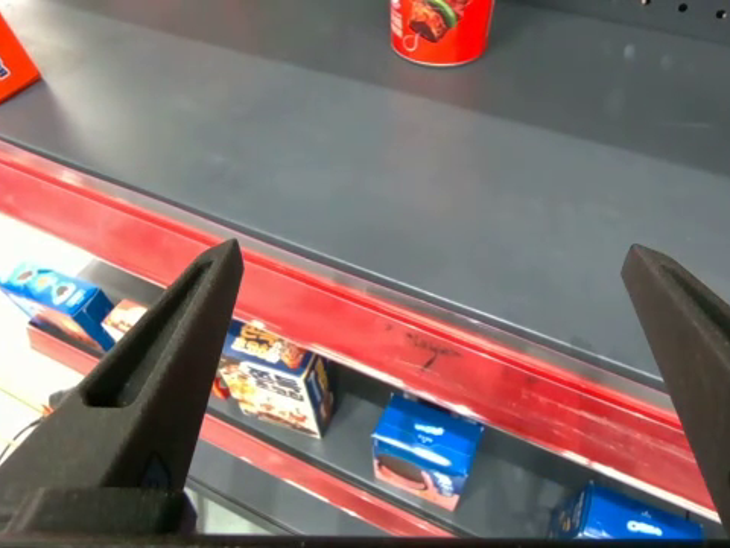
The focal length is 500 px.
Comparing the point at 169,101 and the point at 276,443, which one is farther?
the point at 276,443

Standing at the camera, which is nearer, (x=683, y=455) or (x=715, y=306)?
(x=715, y=306)

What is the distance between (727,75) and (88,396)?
0.36m

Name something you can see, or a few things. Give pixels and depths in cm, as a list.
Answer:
- shelf (526,168): 25.0 cm

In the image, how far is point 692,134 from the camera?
10.11 inches

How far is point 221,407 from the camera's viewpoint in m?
0.59

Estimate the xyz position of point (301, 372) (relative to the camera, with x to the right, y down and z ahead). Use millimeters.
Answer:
(-56, 89, 453)

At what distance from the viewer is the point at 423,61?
0.31 metres

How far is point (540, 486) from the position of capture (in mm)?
517

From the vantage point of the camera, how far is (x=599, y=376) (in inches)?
7.24

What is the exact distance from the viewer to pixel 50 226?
0.29 m

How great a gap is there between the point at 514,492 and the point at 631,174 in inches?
15.55

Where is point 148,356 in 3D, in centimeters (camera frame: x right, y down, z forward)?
(-3.8, 1.5, 9.1)

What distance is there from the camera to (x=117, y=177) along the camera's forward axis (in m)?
0.26

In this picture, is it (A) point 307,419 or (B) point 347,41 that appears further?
(A) point 307,419

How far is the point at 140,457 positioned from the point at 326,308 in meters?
0.15

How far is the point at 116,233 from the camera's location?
0.27m

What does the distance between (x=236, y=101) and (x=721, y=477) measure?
0.951 ft
